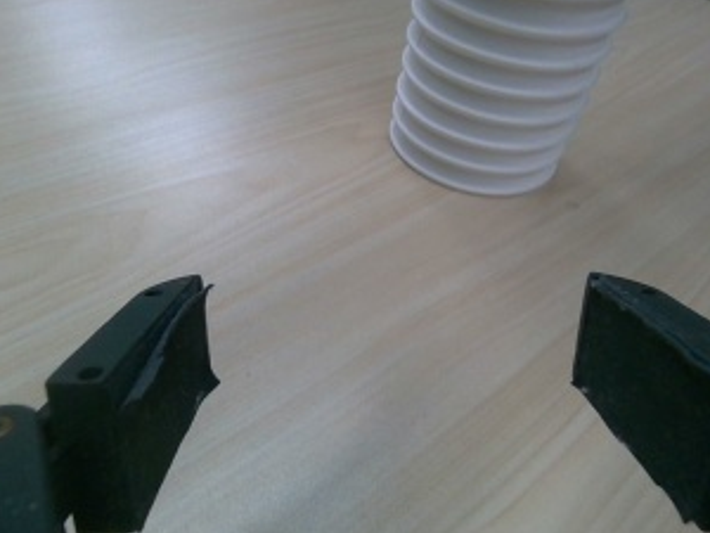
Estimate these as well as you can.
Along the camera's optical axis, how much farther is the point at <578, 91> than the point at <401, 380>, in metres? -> 0.043 metres
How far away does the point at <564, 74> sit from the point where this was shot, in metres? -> 0.208 metres
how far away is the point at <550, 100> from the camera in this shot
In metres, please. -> 0.214 metres
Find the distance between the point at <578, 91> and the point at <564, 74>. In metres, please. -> 0.014 metres
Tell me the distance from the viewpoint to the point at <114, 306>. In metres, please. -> 0.181 metres
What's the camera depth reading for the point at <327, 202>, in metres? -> 0.231 metres
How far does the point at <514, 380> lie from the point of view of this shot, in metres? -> 0.180 metres
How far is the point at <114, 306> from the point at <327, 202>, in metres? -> 0.099 metres
